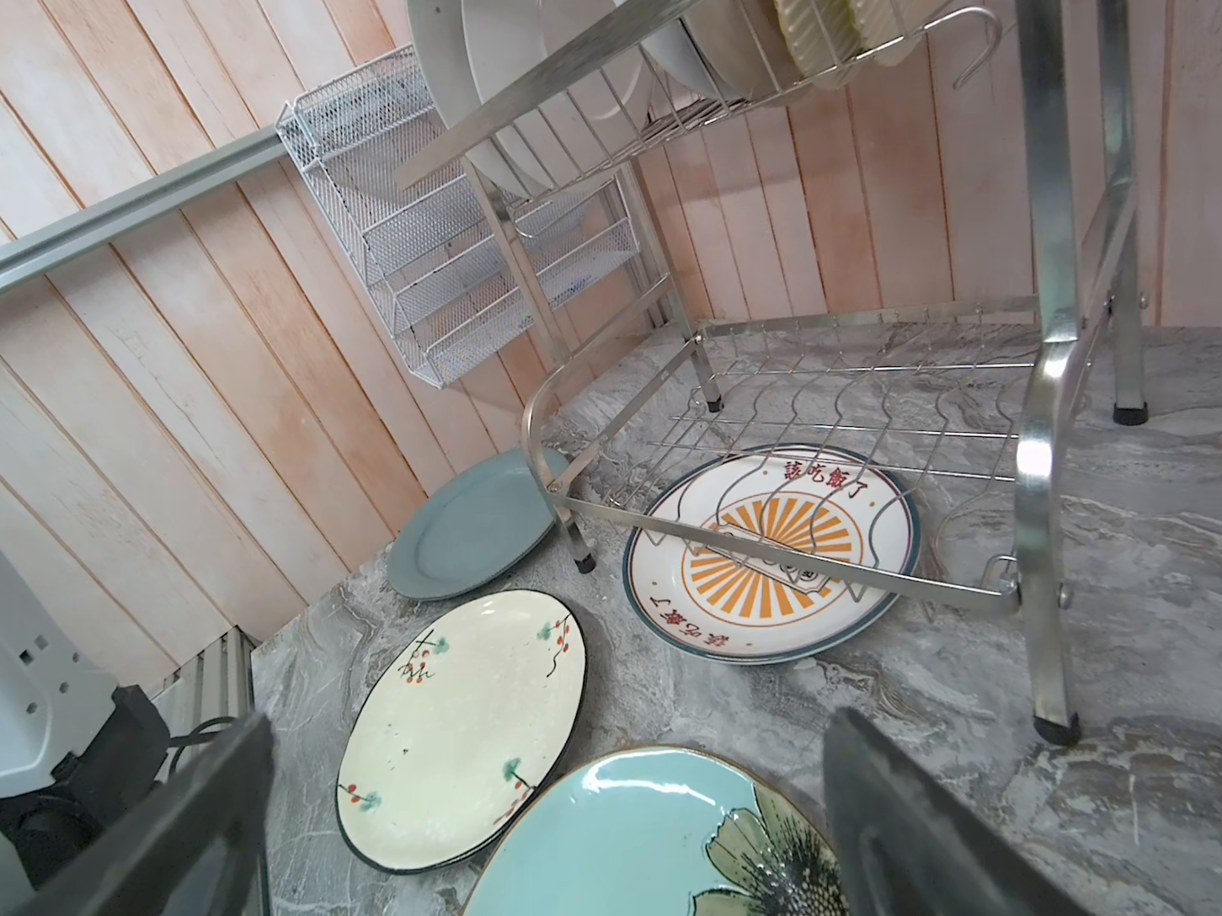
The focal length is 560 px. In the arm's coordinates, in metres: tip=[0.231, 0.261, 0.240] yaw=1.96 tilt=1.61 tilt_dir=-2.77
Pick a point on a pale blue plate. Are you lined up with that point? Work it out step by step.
Pale blue plate: pixel (654, 844)
Where the gripper would land if it went straight down: below the image
Error right in the image ≈ -0.046 m
Error up in the image ≈ 0.115 m
Image right, in the arm's axes = (cos(yaw), sin(yaw)) = (cos(1.96), sin(1.96)) = (-0.379, 0.925)
Image up, in the arm's axes = (-sin(yaw), cos(yaw)) = (-0.925, -0.379)
Move = error right · image right + error up · image up = -0.046 · (-0.379, 0.925) + 0.115 · (-0.925, -0.379) = (-0.089, -0.086) m
Target = tip + move = (0.231, 0.261) + (-0.089, -0.086) = (0.142, 0.175) m
Distance to move = √((-0.089)² + (-0.086)²) = 0.124 m
Lined up (within 0.02 m)? 0.124 ≥ 0.02, so no
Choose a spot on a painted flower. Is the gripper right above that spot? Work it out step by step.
Painted flower: pixel (772, 859)
Where the gripper would land if it went straight down: below the image
Error right in the image ≈ 0.009 m
Error up in the image ≈ 0.095 m
Image right, in the arm's axes = (cos(yaw), sin(yaw)) = (cos(1.96), sin(1.96)) = (-0.379, 0.925)
Image up, in the arm's axes = (-sin(yaw), cos(yaw)) = (-0.925, -0.379)
Move = error right · image right + error up · image up = 0.009 · (-0.379, 0.925) + 0.095 · (-0.925, -0.379) = (-0.091, -0.028) m
Target = tip + move = (0.231, 0.261) + (-0.091, -0.028) = (0.140, 0.233) m
Distance to move = √((-0.091)² + (-0.028)²) = 0.095 m
Lined up (within 0.02 m)? 0.095 ≥ 0.02, so no
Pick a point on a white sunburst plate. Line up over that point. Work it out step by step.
White sunburst plate: pixel (806, 497)
Where the gripper would land if it went straight down: below the image
Error right in the image ≈ 0.116 m
Error up in the image ≈ 0.323 m
Image right, in the arm's axes = (cos(yaw), sin(yaw)) = (cos(1.96), sin(1.96)) = (-0.379, 0.925)
Image up, in the arm's axes = (-sin(yaw), cos(yaw)) = (-0.925, -0.379)
Move = error right · image right + error up · image up = 0.116 · (-0.379, 0.925) + 0.323 · (-0.925, -0.379) = (-0.343, -0.015) m
Target = tip + move = (0.231, 0.261) + (-0.343, -0.015) = (-0.112, 0.246) m
Distance to move = √((-0.343)² + (-0.015)²) = 0.343 m
Lined up to begin with (within 0.02 m)? 0.343 ≥ 0.02, so no
